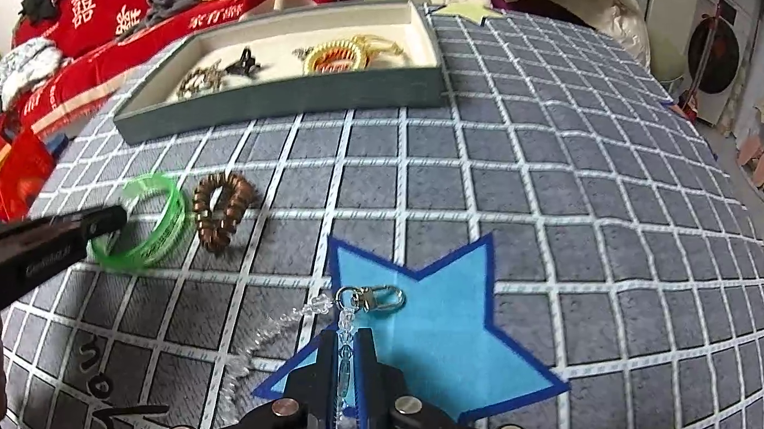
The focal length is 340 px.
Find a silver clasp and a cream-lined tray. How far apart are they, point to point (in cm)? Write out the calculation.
Silver clasp: at (386, 298), depth ≈ 15.6 cm
Cream-lined tray: at (407, 79), depth ≈ 21.5 cm
Difference in the image plane ≈ 14.7 cm
Depth difference = 21.5 − 15.6 = 5.9 cm
Total distance = √(difference in the image plane² + depth difference²) = √(14.7² + 5.9²) = 15.8 cm
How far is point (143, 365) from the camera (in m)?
0.151
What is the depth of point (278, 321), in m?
0.157
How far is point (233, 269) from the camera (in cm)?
17.6
